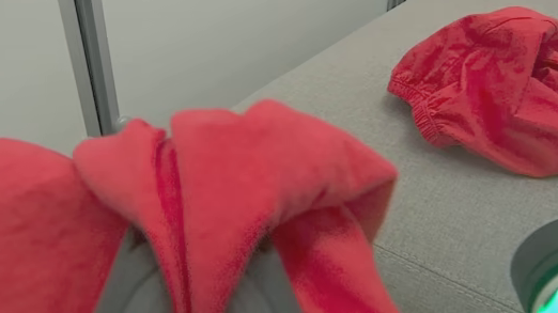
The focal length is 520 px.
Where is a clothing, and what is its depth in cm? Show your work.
Location: (487, 77)
Endpoints: (458, 20), (527, 174)
Apparent size = √((527 - 458)² + (174 - 20)²) = 169 px
Real size ≈ 15.6 cm
Distance = focal length × real size / apparent size = 520 × 15.6 / 169 = 48.0 cm
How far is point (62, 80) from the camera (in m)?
0.75
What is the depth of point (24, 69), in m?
0.70
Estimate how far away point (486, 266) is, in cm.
39.6
